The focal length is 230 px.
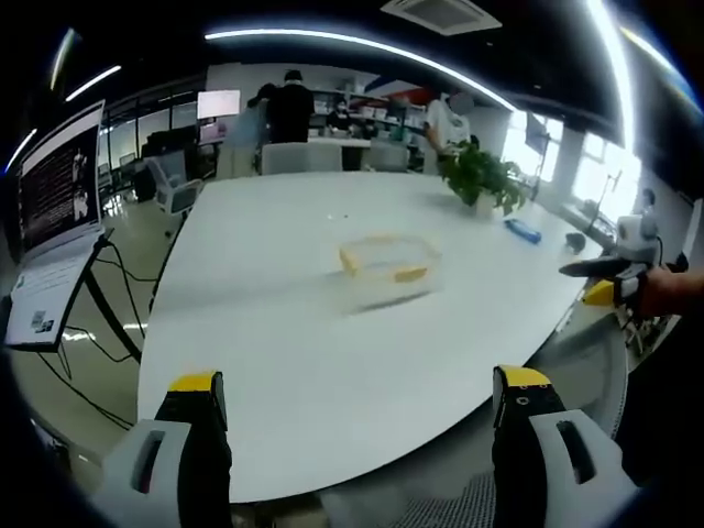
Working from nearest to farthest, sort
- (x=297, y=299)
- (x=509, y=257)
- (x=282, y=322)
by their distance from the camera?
(x=282, y=322) → (x=297, y=299) → (x=509, y=257)

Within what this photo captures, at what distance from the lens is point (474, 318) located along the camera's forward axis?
392mm

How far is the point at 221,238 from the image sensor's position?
52.5 cm

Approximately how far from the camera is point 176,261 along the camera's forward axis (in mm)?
423

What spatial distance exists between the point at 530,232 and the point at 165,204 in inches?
99.65

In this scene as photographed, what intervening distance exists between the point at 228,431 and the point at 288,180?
3.290 ft

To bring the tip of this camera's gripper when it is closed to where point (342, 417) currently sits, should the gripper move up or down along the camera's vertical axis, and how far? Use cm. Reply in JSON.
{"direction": "down", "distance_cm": 13.0}

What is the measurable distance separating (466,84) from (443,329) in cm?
570.6

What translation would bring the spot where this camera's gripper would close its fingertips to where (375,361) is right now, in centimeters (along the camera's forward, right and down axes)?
(18.1, 2.6, 8.5)

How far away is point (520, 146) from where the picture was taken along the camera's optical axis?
3.999m

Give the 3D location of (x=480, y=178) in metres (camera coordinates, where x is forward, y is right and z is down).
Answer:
(0.759, 0.460, -0.323)

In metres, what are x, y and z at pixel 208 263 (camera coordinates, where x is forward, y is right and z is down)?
(0.435, -0.329, -0.001)

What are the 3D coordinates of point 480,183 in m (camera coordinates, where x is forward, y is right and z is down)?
(0.772, 0.465, -0.310)

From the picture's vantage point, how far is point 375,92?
416.8cm

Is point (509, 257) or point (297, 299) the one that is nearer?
point (297, 299)

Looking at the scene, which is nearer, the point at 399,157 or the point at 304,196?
the point at 304,196

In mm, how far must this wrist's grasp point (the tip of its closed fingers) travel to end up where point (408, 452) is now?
190

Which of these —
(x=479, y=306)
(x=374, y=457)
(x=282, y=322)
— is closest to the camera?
(x=374, y=457)

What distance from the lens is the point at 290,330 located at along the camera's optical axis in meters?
0.332

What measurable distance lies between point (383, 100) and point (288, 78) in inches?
128.01

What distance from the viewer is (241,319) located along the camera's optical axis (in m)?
0.333

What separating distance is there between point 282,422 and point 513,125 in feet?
20.928

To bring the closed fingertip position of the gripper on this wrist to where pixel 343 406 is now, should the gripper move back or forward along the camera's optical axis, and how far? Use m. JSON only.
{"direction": "forward", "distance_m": 0.120}

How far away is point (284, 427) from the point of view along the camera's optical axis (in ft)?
0.688

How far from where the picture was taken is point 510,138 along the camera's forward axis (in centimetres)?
411.9

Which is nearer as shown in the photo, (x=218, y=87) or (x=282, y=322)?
(x=282, y=322)

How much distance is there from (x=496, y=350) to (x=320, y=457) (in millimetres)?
318
